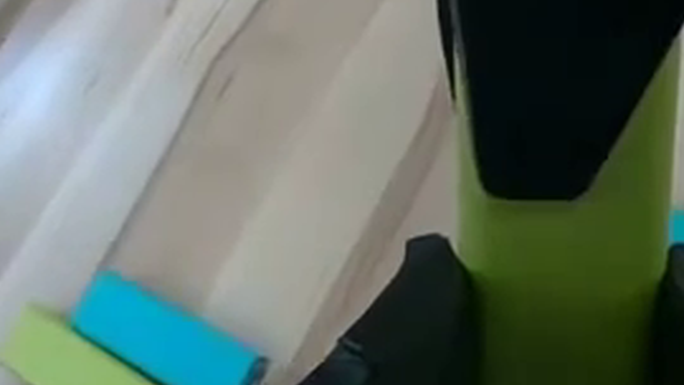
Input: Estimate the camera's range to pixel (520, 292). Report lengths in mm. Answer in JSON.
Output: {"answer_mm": 92}
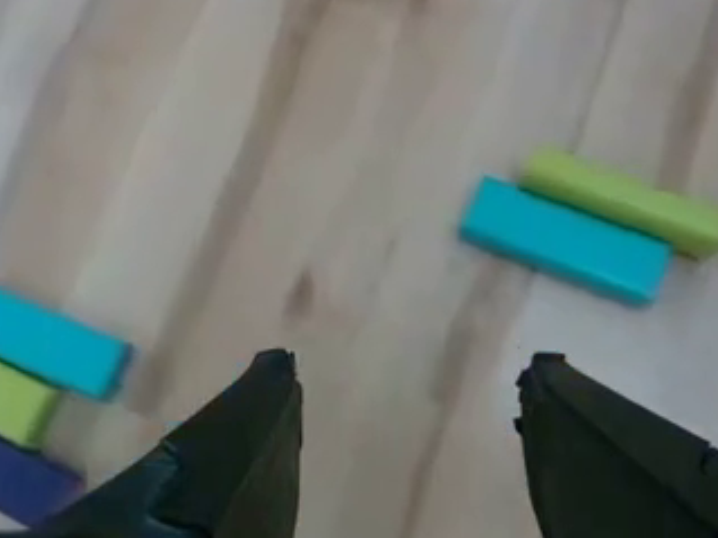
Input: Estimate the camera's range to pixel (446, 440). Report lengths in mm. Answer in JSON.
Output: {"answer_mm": 278}
